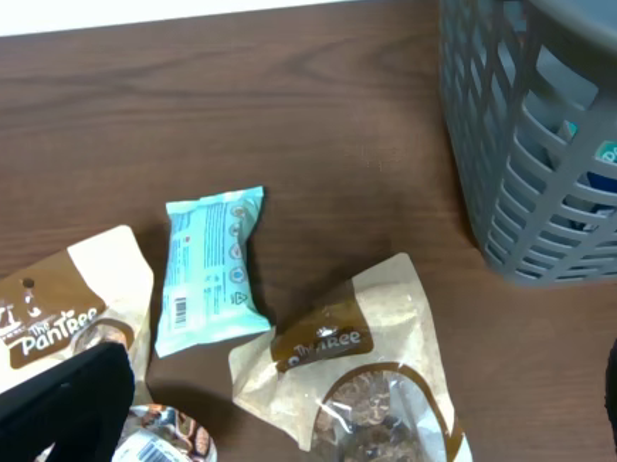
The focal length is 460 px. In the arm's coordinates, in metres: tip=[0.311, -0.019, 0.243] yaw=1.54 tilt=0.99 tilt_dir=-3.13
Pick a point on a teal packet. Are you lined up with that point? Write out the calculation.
Teal packet: pixel (210, 313)
Spot straight below the gripper: (363, 441)
Gap right in the image ≈ -0.111 m
Gap up in the image ≈ 0.083 m
Image right, in the arm's axes = (cos(yaw), sin(yaw)) = (cos(1.54), sin(1.54)) = (0.031, 1.000)
Image up, in the arm's axes = (-sin(yaw), cos(yaw)) = (-1.000, 0.031)
Move = gap right * image right + gap up * image up = -0.111 * (0.031, 1.000) + 0.083 * (-1.000, 0.031) = (-0.086, -0.108) m
Target = tip + move = (0.311, -0.019) + (-0.086, -0.108) = (0.225, -0.127) m
Distance to move = sqrt((-0.086)^2 + (-0.108)^2) = 0.138 m
Lined up (within 0.02 m)? 0.138 >= 0.02, so no
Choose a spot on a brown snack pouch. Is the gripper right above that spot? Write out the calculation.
Brown snack pouch: pixel (339, 376)
Spot straight below the gripper: (363, 441)
Gap right in the image ≈ -0.014 m
Gap up in the image ≈ 0.037 m
Image right, in the arm's axes = (cos(yaw), sin(yaw)) = (cos(1.54), sin(1.54)) = (0.031, 1.000)
Image up, in the arm's axes = (-sin(yaw), cos(yaw)) = (-1.000, 0.031)
Move = gap right * image right + gap up * image up = -0.014 * (0.031, 1.000) + 0.037 * (-1.000, 0.031) = (-0.037, -0.013) m
Target = tip + move = (0.311, -0.019) + (-0.037, -0.013) = (0.274, -0.032) m
Distance to move = sqrt((-0.037)^2 + (-0.013)^2) = 0.039 m
Lined up (within 0.02 m)? 0.039 >= 0.02, so no
